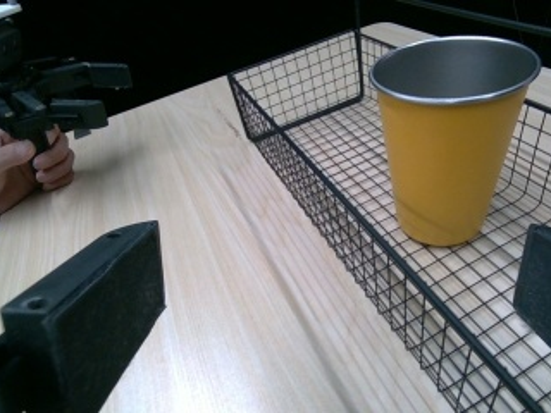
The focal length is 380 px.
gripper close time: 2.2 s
**Question:** What distance is the cup located at [450, 147] from the camera at?
**Answer:** 184 mm

**Question:** Between pixel [9, 80] and pixel [279, 377], what's the distance?
**Answer:** 348 mm

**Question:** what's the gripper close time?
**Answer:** 2.2 s

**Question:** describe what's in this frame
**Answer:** A yellow metal cup stands in a black wire basket on a light wood table, with black gripper fingers at the near edges and a hand holding a black device at the left.

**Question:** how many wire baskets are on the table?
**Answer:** There is one wire basket.

**Question:** Give an estimate of the distance between the cup located at [450, 147] and pixel [359, 338].
**Answer:** 118 mm

**Question:** Not the pixel distance, the real one: how far is pixel [245, 81] from pixel [302, 281]?
**Answer:** 391 mm

